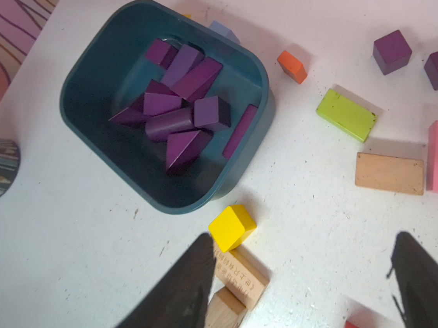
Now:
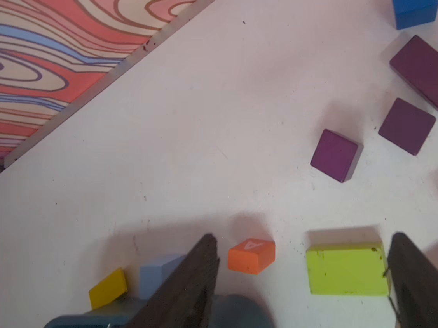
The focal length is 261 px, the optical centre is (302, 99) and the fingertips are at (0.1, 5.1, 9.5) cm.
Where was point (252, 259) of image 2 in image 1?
[296, 65]
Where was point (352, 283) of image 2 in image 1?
[346, 120]
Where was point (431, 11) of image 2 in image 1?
out of view
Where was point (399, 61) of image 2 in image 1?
out of view
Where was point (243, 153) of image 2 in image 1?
[324, 13]
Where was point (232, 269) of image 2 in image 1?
[279, 61]
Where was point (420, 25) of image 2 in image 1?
out of view
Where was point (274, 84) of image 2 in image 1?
out of view
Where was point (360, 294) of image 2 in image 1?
[346, 130]
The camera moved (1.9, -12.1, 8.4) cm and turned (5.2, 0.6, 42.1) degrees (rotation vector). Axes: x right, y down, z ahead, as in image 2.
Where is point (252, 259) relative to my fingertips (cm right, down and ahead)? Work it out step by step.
In image 1: (296, 65)
Lens distortion: small, but non-square pixels can throw off triangulation
Estimated depth ≈ 21.6 cm
Right of the camera ≈ -4.1 cm
Down from the camera ≈ 12.3 cm
Offset = (right, down, depth) − fingertips = (-4.1, 12.3, 21.6) − (0.1, 5.1, 9.5) = (-4.2, 7.2, 12.1) cm
Between the fingers? no
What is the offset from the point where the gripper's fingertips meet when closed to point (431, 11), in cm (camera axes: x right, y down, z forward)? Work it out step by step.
In image 1: out of view, so can't triangulate
Estimated depth ≈ 20.1 cm
Right of the camera ≈ 9.9 cm
Down from the camera ≈ -6.4 cm
Offset = (right, down, depth) − fingertips = (9.9, -6.4, 20.1) − (0.1, 5.1, 9.5) = (9.8, -11.5, 10.6) cm
Between the fingers? no
